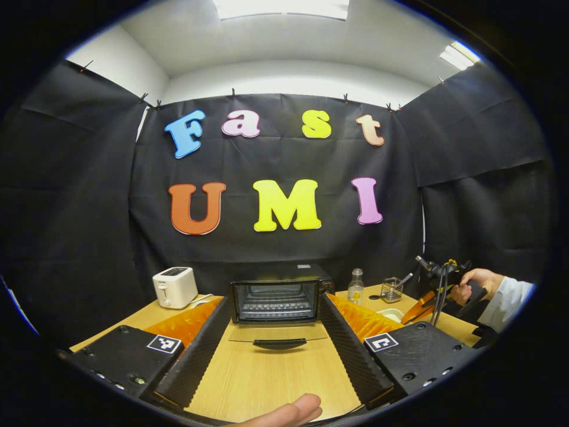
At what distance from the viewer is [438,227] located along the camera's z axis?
2.638ft

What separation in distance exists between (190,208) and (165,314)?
58.7cm

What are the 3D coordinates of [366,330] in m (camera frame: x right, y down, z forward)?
(0.048, 0.075, 0.081)

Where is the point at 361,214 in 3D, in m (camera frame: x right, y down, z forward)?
(0.405, 0.004, 0.933)

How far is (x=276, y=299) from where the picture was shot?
652 mm

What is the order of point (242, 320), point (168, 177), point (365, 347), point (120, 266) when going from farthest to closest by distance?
point (168, 177)
point (120, 266)
point (242, 320)
point (365, 347)

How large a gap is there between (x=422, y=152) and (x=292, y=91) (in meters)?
0.954

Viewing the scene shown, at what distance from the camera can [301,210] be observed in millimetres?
926

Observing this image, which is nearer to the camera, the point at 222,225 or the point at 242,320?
the point at 242,320

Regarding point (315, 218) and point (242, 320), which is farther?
point (315, 218)

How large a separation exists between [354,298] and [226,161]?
910 millimetres

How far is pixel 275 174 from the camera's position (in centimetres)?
93.9

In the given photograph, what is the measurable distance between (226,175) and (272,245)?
456mm

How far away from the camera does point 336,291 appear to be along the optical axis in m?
0.897

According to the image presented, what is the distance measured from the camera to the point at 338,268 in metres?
0.906

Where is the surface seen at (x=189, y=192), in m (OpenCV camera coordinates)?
(-0.476, -0.123, 0.862)

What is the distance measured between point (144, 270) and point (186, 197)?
0.526m

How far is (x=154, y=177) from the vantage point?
0.824 metres

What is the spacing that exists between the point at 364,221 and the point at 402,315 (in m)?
0.581

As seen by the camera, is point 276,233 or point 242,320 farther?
point 276,233

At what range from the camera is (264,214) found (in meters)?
0.909

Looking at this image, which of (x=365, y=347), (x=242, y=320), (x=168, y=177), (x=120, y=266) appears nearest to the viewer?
(x=365, y=347)

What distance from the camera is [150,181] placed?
0.812m
